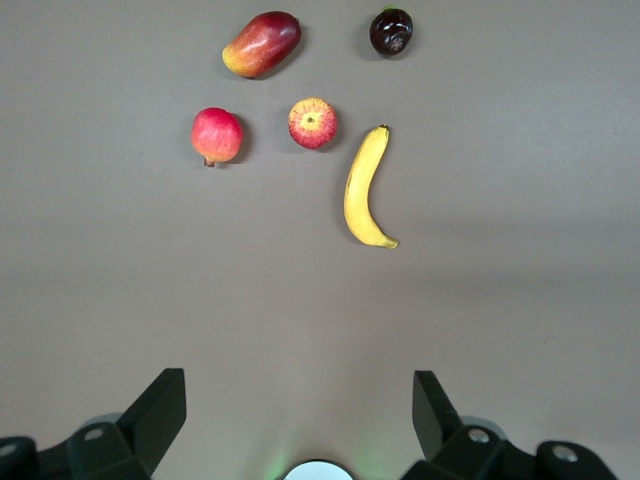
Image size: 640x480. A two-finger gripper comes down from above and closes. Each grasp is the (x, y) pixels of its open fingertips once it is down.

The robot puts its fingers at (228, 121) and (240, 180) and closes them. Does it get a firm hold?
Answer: No

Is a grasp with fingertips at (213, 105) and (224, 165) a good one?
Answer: Yes

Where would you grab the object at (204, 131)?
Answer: [[215, 105], [219, 166]]

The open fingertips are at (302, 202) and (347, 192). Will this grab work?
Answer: No

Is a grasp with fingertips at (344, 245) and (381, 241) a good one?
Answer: No

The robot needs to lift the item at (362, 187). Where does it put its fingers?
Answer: [[337, 195], [375, 190]]

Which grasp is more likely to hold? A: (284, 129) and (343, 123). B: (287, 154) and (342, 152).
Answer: A

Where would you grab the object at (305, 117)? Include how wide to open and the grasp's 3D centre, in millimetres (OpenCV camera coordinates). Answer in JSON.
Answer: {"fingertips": [[292, 146], [336, 104]], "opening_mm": 90, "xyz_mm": [-13, -178, 582]}

